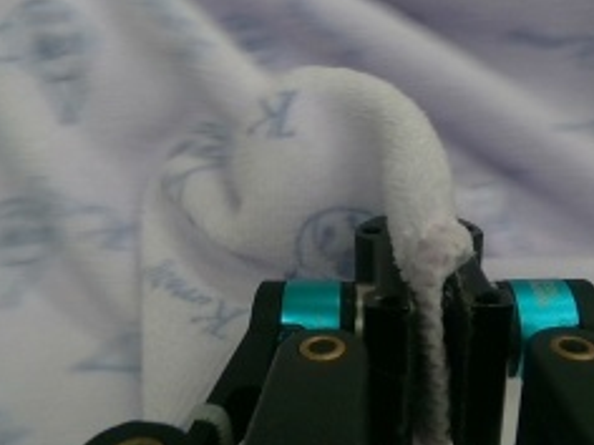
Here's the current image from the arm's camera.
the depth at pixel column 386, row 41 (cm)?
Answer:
15.0
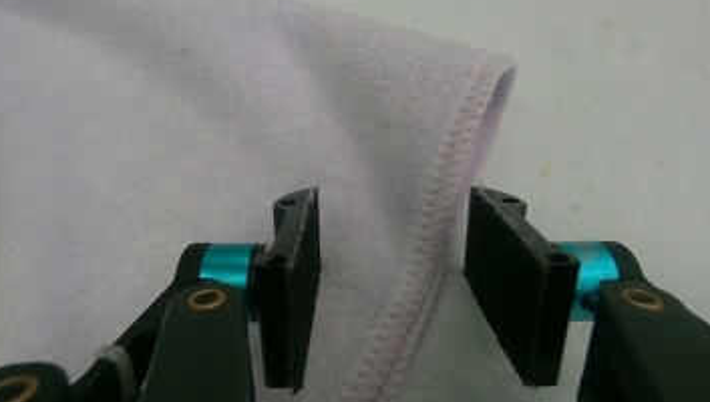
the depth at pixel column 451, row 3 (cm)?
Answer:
15.9
